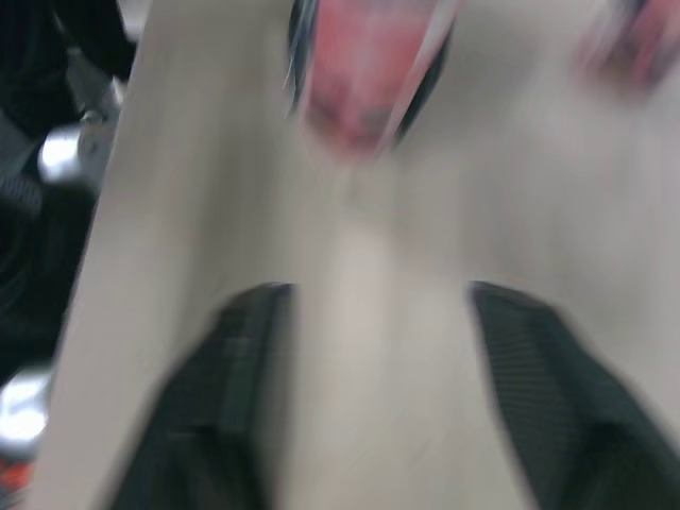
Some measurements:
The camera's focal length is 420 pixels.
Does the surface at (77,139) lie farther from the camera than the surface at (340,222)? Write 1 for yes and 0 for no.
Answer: 1
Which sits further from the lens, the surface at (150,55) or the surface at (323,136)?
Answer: surface at (150,55)
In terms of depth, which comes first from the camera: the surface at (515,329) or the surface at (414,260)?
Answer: surface at (515,329)
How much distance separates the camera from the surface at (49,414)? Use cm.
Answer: 19.9
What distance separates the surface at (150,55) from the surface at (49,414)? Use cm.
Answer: 22.8
